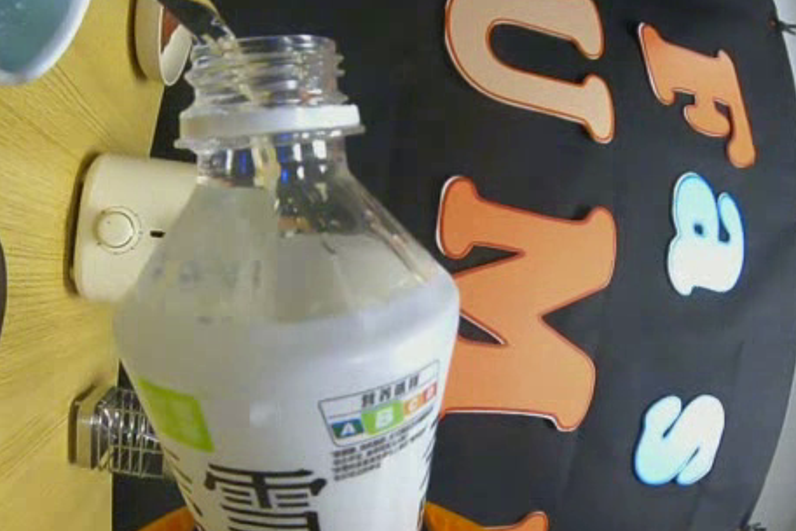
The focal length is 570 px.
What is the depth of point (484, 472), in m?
0.720
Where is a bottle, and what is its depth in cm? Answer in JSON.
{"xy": [294, 304], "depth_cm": 7.9}
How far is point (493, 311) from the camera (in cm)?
72.2
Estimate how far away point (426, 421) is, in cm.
9.3
